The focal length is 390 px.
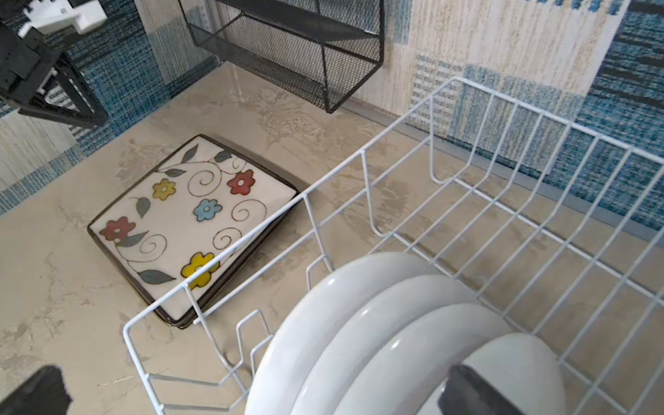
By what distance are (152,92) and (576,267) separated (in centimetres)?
73.0

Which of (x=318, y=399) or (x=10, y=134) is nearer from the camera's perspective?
(x=318, y=399)

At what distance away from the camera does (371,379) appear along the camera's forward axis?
8.76 inches

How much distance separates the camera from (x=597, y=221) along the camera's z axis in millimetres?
511

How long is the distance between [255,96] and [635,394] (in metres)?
0.590

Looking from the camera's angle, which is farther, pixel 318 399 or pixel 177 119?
pixel 177 119

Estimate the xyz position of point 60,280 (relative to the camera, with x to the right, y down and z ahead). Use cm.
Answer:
(-36.2, 9.3, 46.8)

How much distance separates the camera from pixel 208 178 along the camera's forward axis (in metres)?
0.522

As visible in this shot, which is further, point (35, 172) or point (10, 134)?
point (35, 172)

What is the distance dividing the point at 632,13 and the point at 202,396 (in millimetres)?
533

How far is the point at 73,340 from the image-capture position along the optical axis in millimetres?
421

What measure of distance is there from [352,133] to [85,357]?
457 mm

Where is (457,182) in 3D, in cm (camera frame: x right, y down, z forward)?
(15.6, -3.3, 54.6)

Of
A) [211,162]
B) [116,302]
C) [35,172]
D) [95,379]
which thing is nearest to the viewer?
[95,379]

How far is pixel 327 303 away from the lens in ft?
0.810

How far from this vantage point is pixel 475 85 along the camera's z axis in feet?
1.803

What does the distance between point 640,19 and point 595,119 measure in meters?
0.106

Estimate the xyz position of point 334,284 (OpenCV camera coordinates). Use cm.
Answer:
(-0.1, 4.5, 25.4)

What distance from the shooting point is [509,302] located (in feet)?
1.459

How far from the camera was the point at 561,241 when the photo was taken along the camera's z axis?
48.8 cm

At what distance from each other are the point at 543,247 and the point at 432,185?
134 mm

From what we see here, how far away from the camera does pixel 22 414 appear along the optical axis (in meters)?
0.071

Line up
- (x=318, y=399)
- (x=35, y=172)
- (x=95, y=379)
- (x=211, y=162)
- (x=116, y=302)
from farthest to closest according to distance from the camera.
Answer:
(x=35, y=172), (x=211, y=162), (x=116, y=302), (x=95, y=379), (x=318, y=399)
